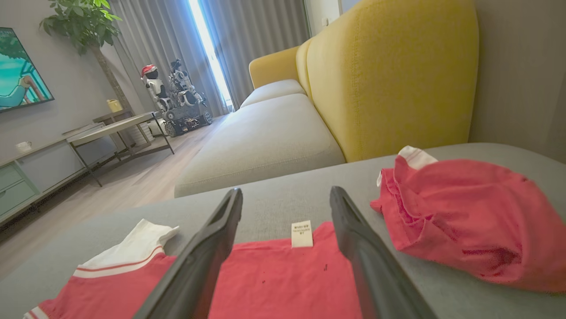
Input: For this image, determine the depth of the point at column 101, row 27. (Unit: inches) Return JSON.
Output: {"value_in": 99.2}
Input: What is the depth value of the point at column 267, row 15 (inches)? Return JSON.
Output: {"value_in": 123.8}
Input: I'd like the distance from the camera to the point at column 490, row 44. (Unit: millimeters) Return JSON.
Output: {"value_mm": 442}
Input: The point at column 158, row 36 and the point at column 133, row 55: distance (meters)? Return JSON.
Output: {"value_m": 0.540}
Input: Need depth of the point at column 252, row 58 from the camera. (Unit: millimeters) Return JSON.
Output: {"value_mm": 3405}
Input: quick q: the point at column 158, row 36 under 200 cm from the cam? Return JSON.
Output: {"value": false}
